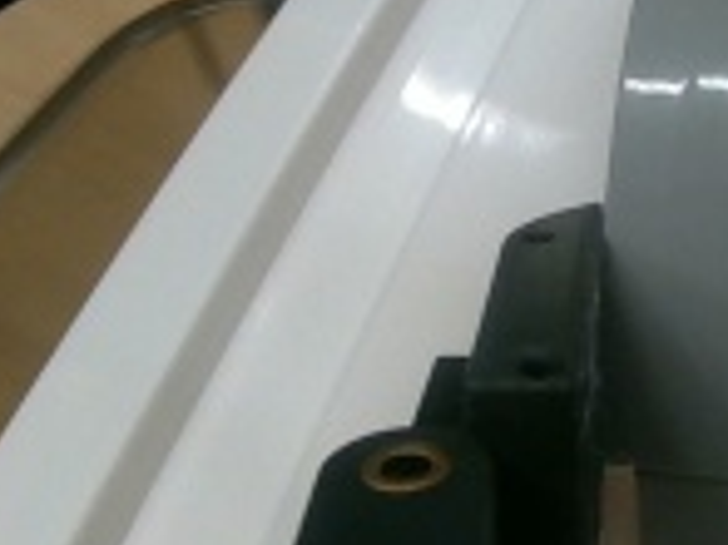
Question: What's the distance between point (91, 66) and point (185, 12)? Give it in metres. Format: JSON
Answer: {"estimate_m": 0.025}

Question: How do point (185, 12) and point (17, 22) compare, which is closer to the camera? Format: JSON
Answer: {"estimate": "point (185, 12)"}

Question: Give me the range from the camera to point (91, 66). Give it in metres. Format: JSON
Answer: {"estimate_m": 0.276}

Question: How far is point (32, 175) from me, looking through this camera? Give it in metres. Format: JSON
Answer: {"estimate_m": 0.276}

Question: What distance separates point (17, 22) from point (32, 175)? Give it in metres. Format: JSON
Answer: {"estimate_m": 0.308}

